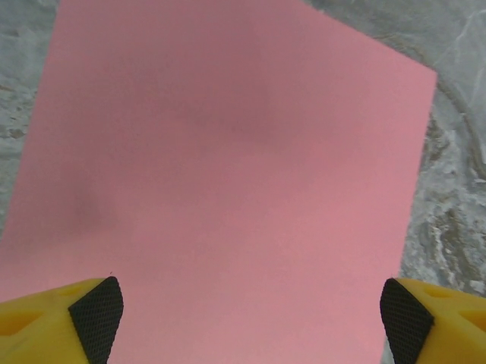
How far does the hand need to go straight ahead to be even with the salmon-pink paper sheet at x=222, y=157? 2.1 inches.
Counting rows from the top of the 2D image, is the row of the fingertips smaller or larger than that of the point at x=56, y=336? Smaller.
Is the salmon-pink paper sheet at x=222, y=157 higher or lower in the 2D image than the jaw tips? Higher.
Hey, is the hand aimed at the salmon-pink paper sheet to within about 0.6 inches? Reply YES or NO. NO.
